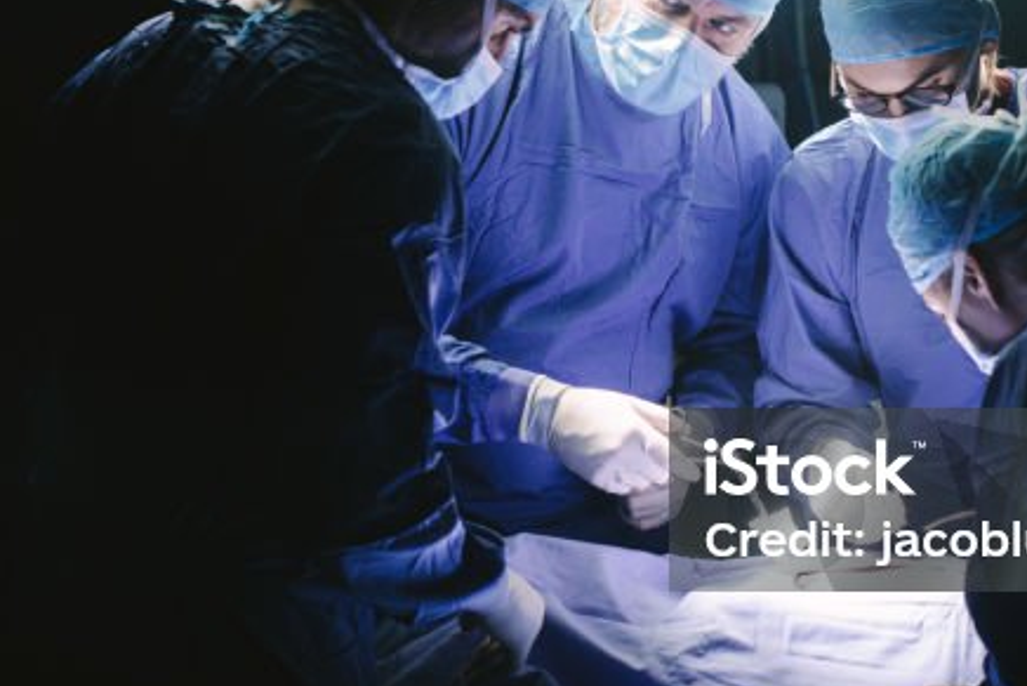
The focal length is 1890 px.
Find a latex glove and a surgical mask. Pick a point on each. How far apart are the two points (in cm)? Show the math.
Latex glove: pixel (599, 434), depth ≈ 175.6 cm
Surgical mask: pixel (422, 76), depth ≈ 170.9 cm
Offset in the image plane ≈ 36.7 cm
Depth offset = 175.6 − 170.9 = 4.7 cm
Distance = √(offset in the image plane² + depth offset²) = √(36.7² + 4.7²) = 37.0 cm
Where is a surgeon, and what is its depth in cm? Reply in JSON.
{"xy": [295, 335], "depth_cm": 155.6}
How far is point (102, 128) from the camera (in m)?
1.656
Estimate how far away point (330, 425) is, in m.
1.548
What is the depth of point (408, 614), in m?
1.596
